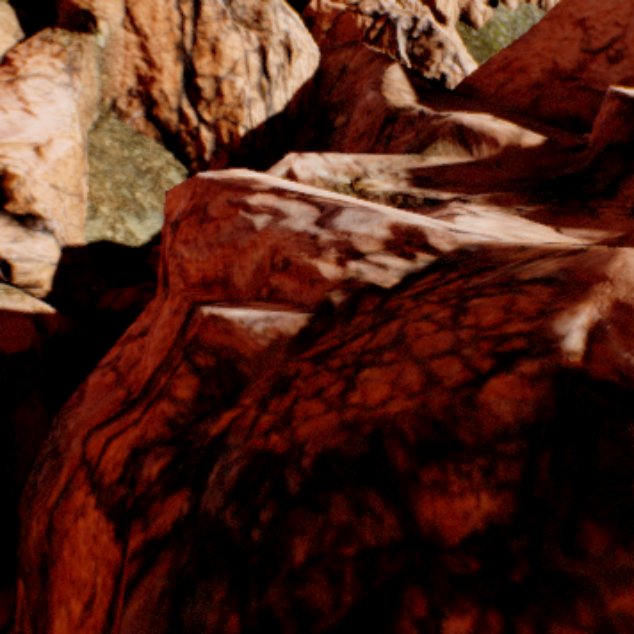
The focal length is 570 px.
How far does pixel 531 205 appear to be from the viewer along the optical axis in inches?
522

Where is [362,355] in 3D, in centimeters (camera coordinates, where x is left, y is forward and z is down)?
(-49, 579, 36)

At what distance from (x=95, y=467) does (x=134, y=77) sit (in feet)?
64.0

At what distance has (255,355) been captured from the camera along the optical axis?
6968 millimetres

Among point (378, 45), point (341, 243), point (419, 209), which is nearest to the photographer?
point (341, 243)

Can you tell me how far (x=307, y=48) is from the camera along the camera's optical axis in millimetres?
27078

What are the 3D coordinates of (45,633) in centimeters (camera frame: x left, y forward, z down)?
(372, 893, 436)

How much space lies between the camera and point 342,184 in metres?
15.6

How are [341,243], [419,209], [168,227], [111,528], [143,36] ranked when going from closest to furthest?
[111,528]
[341,243]
[168,227]
[419,209]
[143,36]

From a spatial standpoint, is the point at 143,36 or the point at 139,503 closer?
the point at 139,503

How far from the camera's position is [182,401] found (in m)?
6.94

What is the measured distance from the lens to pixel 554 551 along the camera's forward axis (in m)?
3.80

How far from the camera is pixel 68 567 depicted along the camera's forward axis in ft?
25.5

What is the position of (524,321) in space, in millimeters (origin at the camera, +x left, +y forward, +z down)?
(-1783, 4706, 25)

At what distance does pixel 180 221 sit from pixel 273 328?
4.19 meters

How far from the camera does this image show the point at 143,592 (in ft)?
16.4

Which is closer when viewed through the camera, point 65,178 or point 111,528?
point 111,528

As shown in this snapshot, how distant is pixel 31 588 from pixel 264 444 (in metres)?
6.33

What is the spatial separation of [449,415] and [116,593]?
4.21m

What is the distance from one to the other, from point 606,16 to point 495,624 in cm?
2881

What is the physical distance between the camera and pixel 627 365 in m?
4.01

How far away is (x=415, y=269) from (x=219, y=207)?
3664 millimetres

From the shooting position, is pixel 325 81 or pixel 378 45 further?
pixel 378 45
